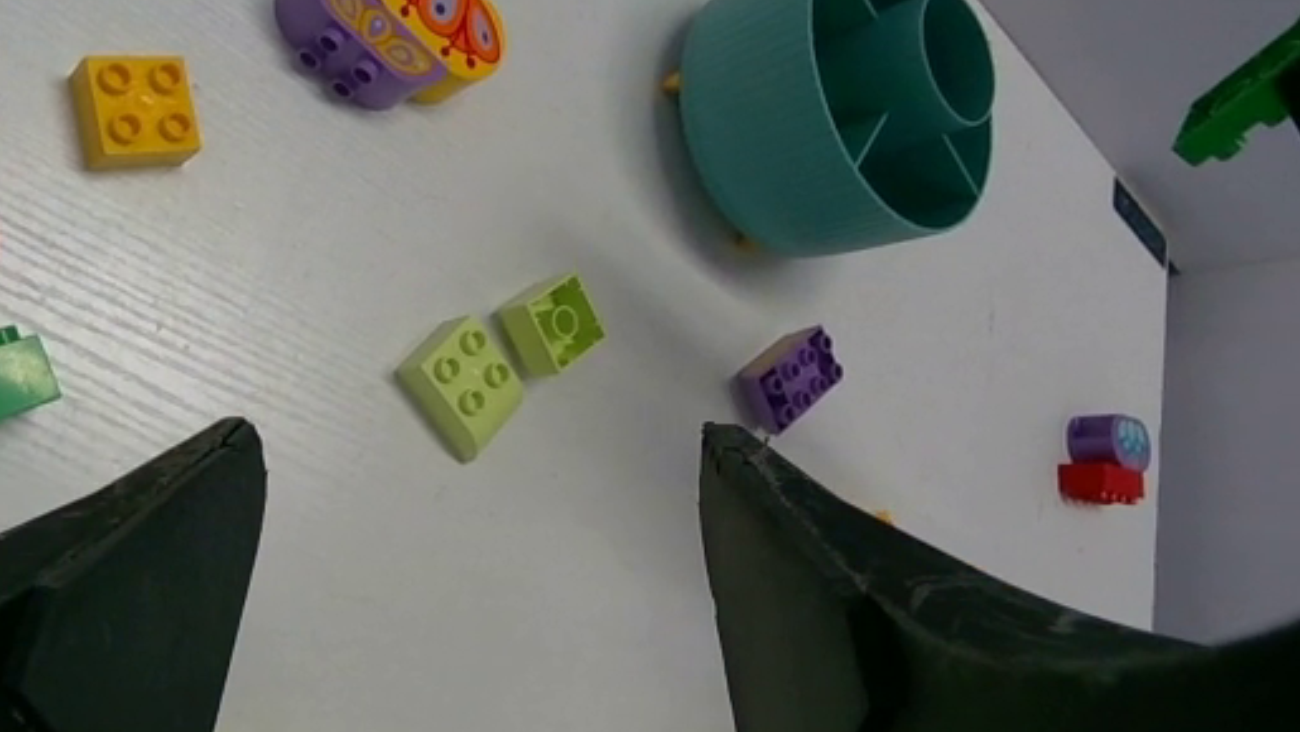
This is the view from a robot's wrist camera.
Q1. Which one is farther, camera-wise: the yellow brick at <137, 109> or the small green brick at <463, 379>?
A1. small green brick

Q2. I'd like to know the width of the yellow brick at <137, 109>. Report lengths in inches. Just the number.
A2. 1.4

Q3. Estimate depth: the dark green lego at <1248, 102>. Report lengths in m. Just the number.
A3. 0.276

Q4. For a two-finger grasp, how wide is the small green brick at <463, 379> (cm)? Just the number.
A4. 3.7

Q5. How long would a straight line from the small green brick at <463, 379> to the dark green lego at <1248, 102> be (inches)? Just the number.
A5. 10.2

